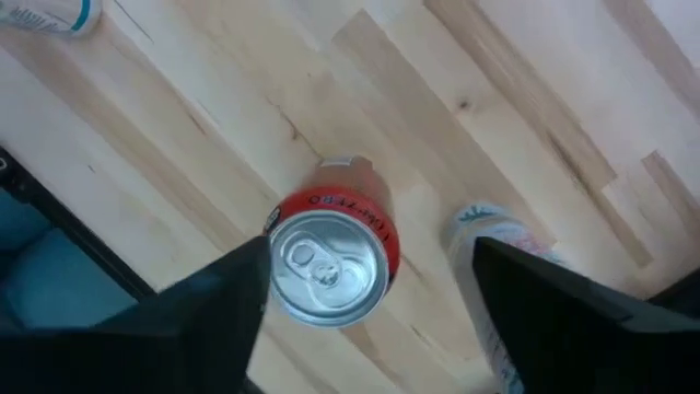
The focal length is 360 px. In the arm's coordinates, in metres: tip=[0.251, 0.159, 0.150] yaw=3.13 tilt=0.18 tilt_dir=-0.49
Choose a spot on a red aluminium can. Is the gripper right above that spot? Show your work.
Red aluminium can: pixel (331, 259)
Spot straight below the gripper: (396, 160)
Gap right in the image ≈ -0.023 m
Gap up in the image ≈ -0.018 m
Image right, in the arm's axes = (cos(yaw), sin(yaw)) = (cos(3.13), sin(3.13)) = (-1.000, 0.012)
Image up, in the arm's axes = (-sin(yaw), cos(yaw)) = (-0.012, -1.000)
Move = gap right × image right + gap up × image up = -0.023 × (-1.000, 0.012) + (-0.018) × (-0.012, -1.000) = (0.023, 0.018) m
Target = tip + move = (0.251, 0.159) + (0.023, 0.018) = (0.274, 0.177) m
Length of the move = √(0.023² + 0.018²) = 0.029 m
Lined up (within 0.02 m)? 0.029 ≥ 0.02, so no
